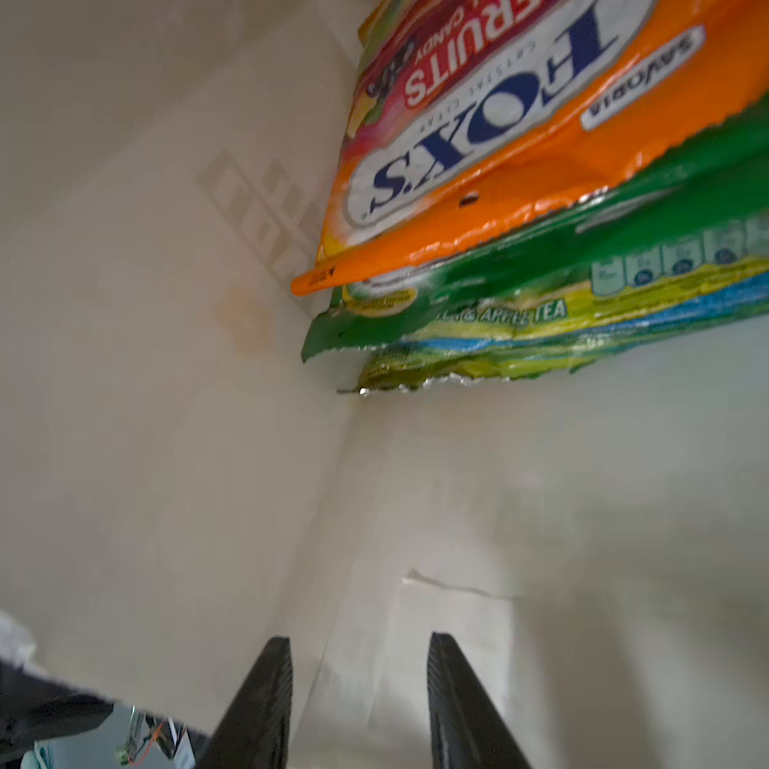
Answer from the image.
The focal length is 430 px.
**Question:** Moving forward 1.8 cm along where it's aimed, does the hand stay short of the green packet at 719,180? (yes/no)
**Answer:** yes

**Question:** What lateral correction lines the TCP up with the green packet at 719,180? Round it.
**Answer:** 8 cm right

